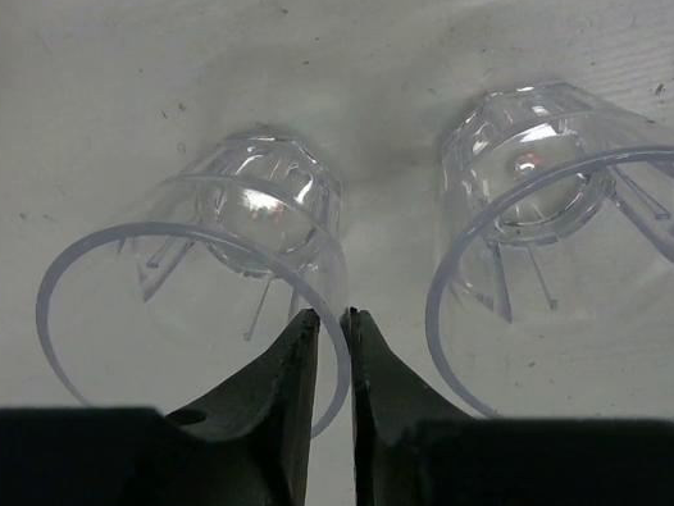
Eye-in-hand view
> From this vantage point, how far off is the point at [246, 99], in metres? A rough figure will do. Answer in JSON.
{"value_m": 0.18}
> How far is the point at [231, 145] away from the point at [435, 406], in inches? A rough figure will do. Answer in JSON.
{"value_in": 6}
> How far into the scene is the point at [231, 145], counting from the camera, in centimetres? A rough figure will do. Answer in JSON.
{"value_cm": 19}
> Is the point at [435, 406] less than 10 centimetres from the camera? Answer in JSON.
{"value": true}
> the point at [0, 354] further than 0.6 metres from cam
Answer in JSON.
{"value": false}
